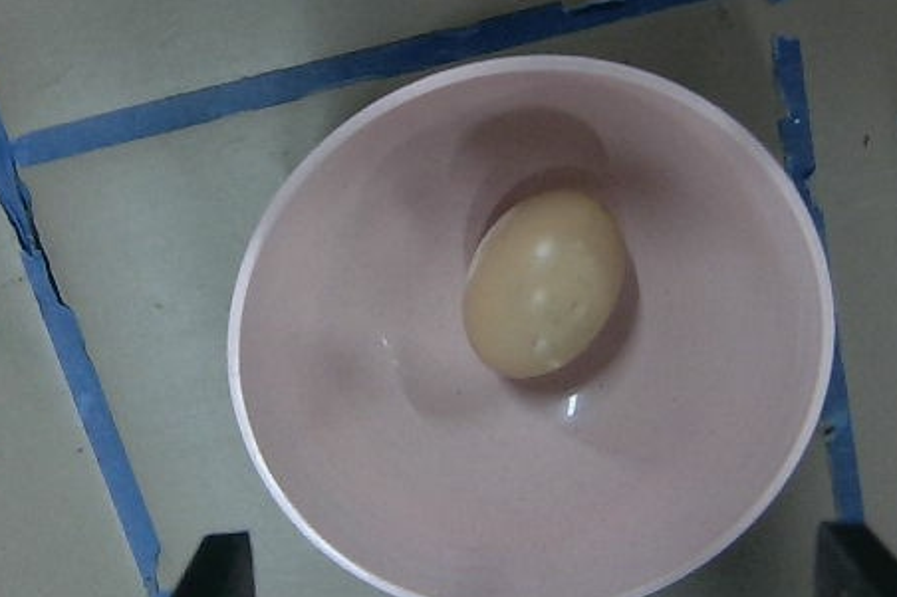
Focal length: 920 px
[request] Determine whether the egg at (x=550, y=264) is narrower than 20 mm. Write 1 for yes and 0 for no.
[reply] 0
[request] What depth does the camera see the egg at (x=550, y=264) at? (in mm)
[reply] 240
